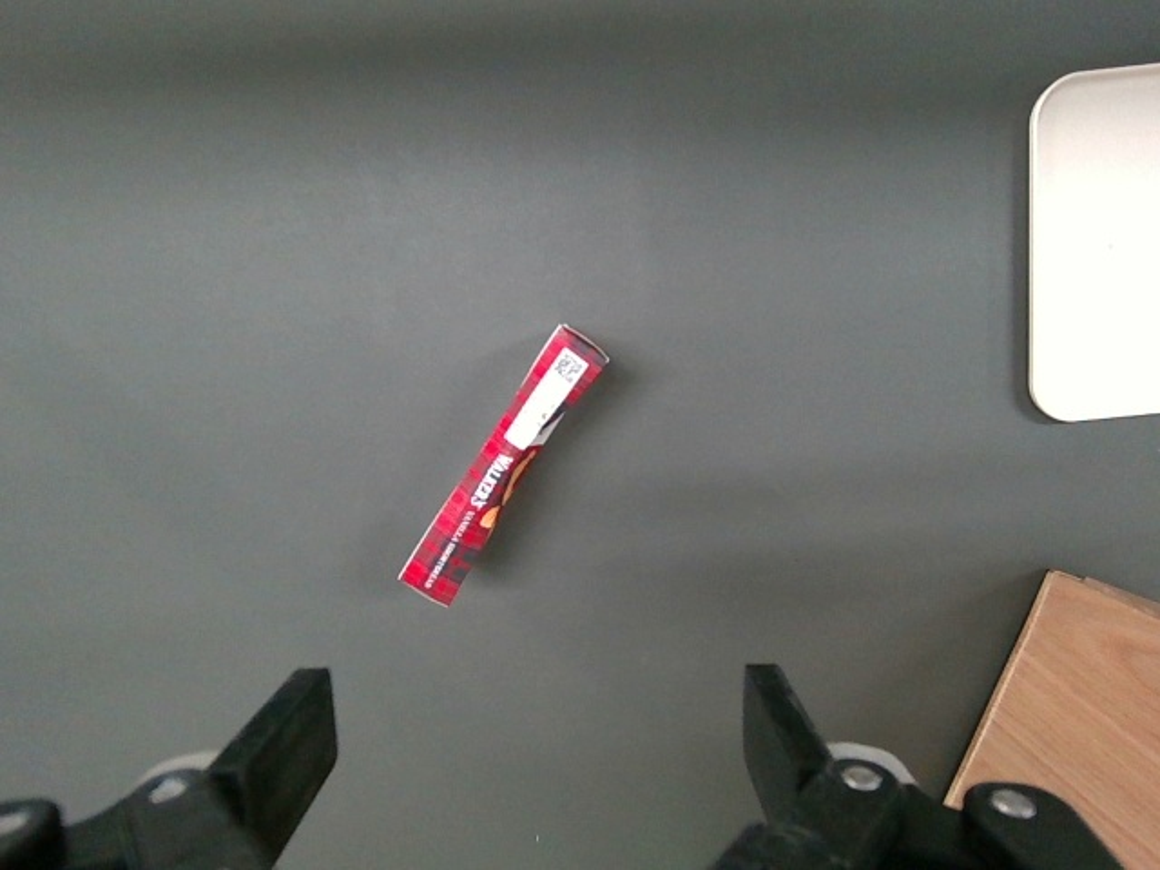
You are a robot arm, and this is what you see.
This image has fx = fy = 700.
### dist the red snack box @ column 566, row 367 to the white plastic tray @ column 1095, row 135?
about 445 millimetres

